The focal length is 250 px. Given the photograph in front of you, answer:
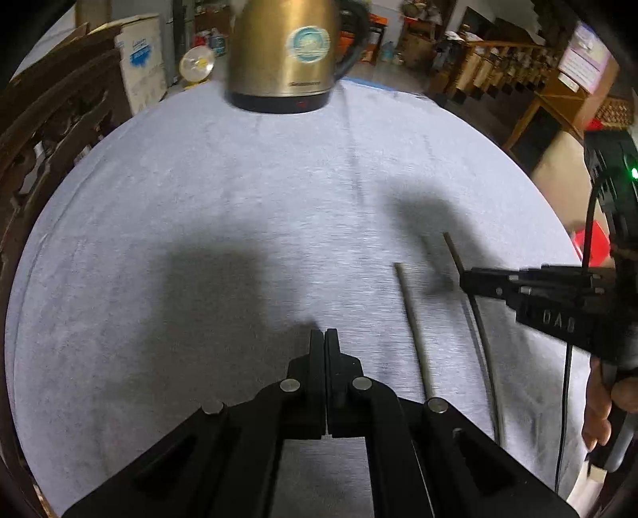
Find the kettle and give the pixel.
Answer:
(285,56)

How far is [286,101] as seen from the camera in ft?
0.811

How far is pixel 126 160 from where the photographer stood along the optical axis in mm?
195

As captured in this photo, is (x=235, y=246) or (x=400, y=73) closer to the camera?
(x=235, y=246)

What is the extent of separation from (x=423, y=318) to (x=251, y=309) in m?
0.116

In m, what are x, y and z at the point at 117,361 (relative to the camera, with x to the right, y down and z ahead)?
(-0.132, 0.058, 0.112)

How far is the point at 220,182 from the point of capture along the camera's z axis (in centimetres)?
19.0

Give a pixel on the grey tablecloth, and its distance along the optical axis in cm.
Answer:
[180,207], 17.2 cm

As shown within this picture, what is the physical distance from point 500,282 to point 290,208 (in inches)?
6.33

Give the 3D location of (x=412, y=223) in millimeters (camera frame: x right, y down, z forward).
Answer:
(82, -44, 200)

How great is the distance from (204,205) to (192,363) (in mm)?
121

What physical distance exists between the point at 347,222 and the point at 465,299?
0.379 feet

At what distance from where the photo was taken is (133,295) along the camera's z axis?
135 mm

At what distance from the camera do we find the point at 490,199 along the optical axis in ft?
0.823

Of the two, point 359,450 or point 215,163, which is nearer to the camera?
point 359,450

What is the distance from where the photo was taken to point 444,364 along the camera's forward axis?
0.145 meters

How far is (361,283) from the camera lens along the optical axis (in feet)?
0.540

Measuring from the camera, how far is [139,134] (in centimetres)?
22.1
